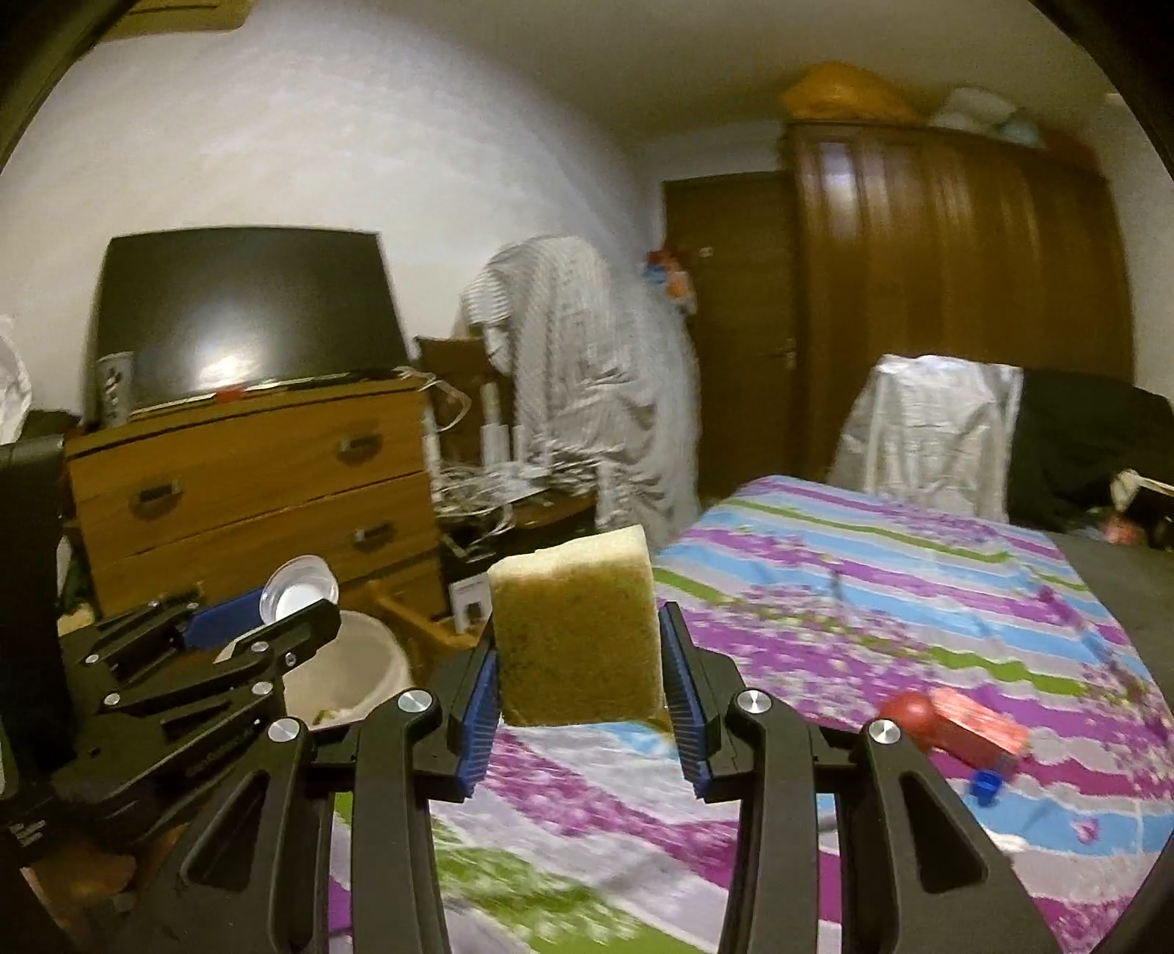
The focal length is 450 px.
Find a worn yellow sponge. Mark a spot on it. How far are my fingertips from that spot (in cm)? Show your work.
Where the fingertips would meet: pixel (589, 627), depth ≈ 12.9 cm
Worn yellow sponge: pixel (574, 632), depth ≈ 10.0 cm
Forward = object depth - fingertip depth = 10.0 - 12.9 = -2.9 cm
Right of the fingertips ≈ -0.4 cm
Down from the fingertips ≈ -0.7 cm
Straight-line distance = √(forward² + right² + down²) = √((-2.9)² + (-0.4)² + (-0.7)²) = 3.0 cm
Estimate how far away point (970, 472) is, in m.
1.11
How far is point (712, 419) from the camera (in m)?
2.66
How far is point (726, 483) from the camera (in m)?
2.71
